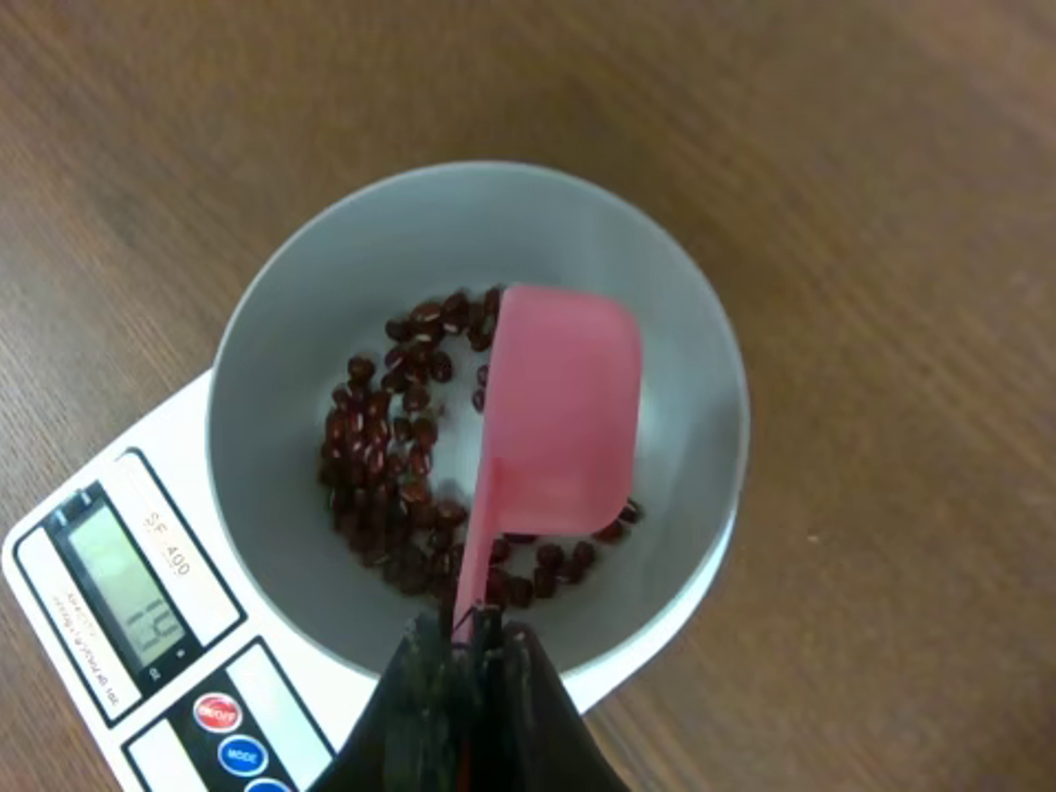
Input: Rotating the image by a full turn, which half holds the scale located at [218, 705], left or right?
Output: left
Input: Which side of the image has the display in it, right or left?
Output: left
